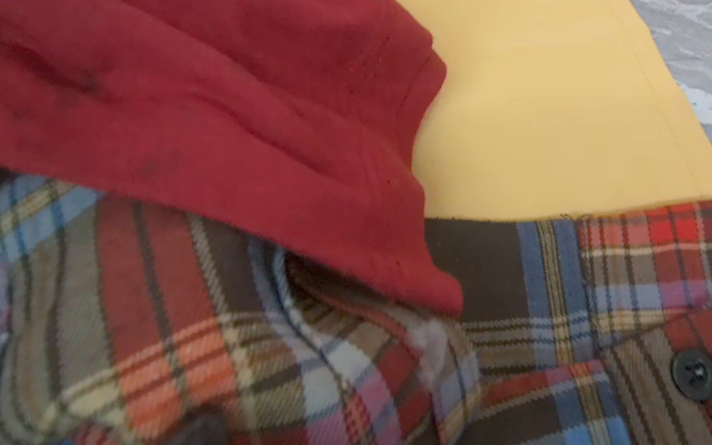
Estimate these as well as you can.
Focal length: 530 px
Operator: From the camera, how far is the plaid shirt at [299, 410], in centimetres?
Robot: 11 cm.
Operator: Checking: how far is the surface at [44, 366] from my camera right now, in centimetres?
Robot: 11 cm.
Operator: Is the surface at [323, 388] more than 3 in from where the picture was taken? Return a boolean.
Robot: True
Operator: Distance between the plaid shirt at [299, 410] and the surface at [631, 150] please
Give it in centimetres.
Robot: 15 cm.
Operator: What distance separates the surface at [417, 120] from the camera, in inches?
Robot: 8 in.
